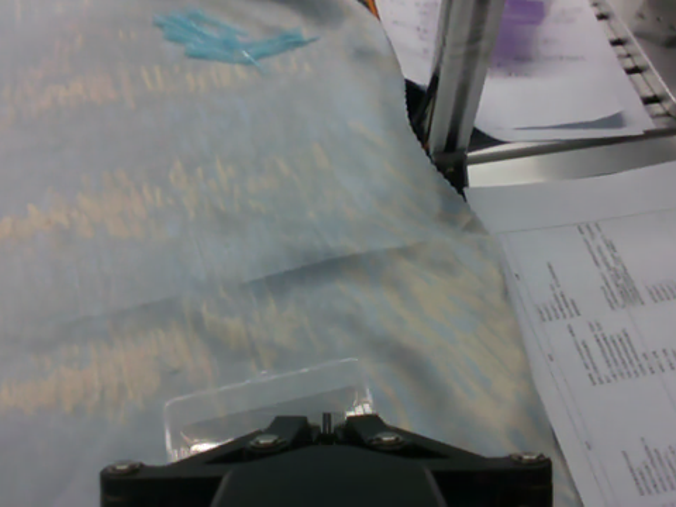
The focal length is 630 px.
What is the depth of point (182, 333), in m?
0.44
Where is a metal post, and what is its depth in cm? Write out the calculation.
Position in the image: (452, 103)
Edge pixels: (430, 85), (480, 95)
Size in the image = √((480 - 430)² + (95 - 85)²) = 51 px
Physical size ≈ 3.5 cm
Depth = focal length × physical size / size in the image = 630 × 3.5 / 51 = 43.2 cm
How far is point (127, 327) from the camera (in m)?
0.44
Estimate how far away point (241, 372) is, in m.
0.43
